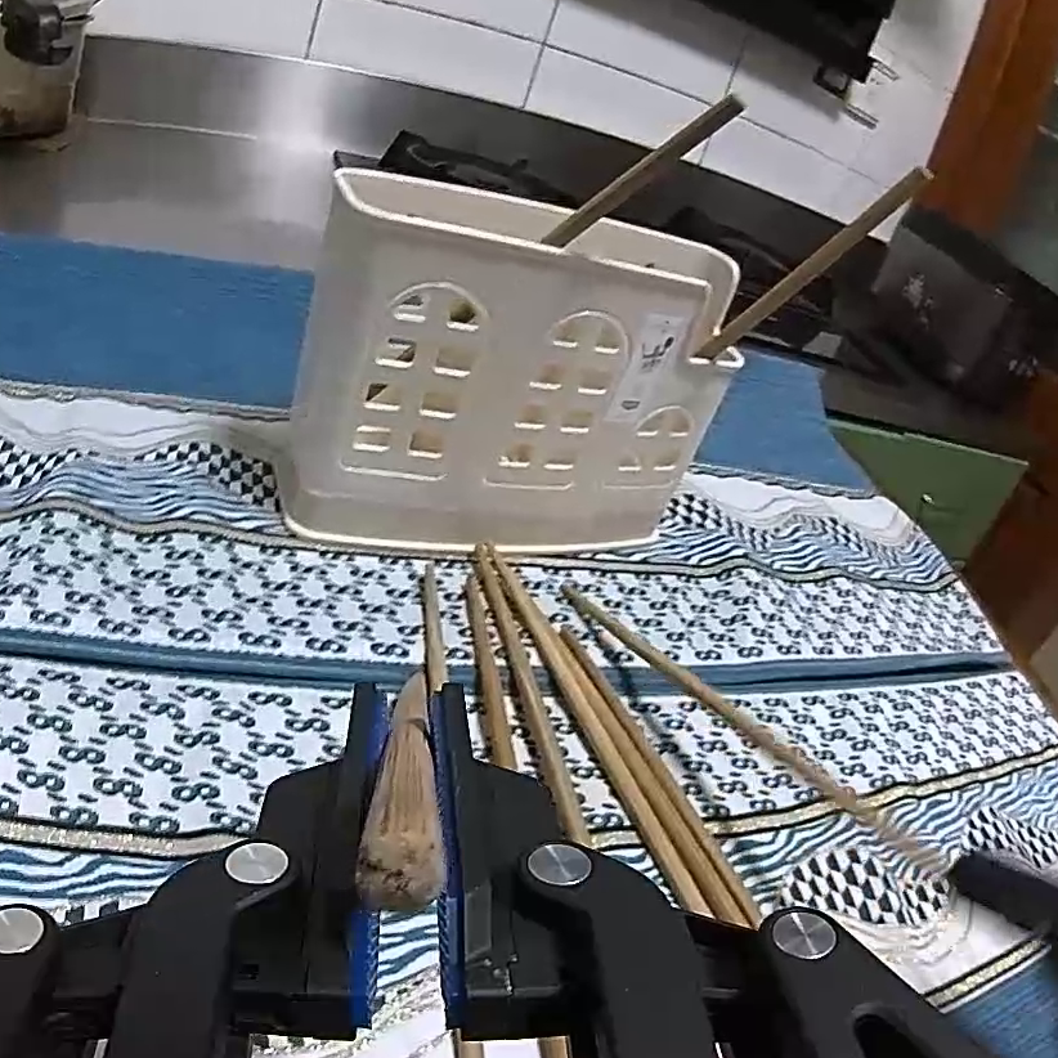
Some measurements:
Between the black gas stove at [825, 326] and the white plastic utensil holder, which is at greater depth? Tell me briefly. Probably the black gas stove.
